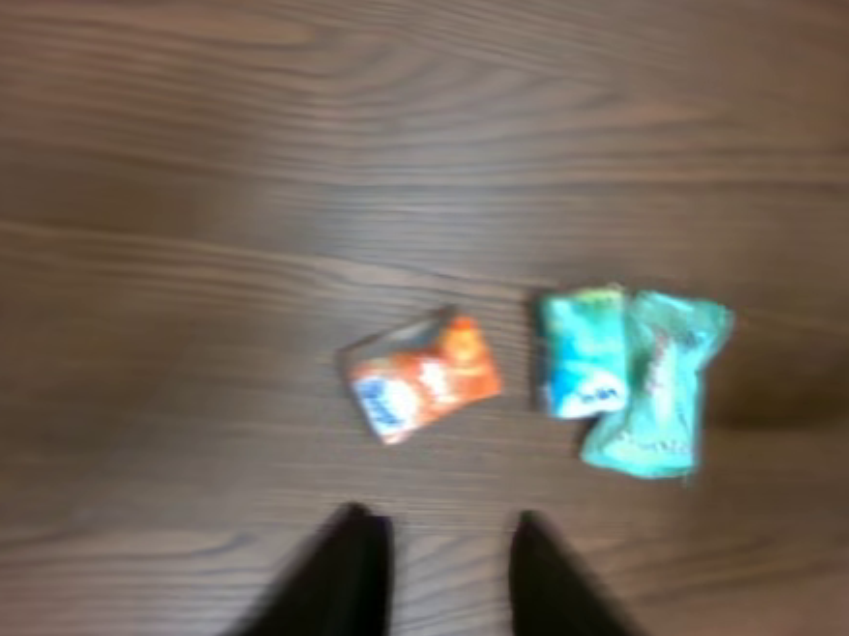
### Figure out the distance from the fingertips to the small orange packet located at (420, 370).
Options: 15.7 cm | 24.2 cm
24.2 cm

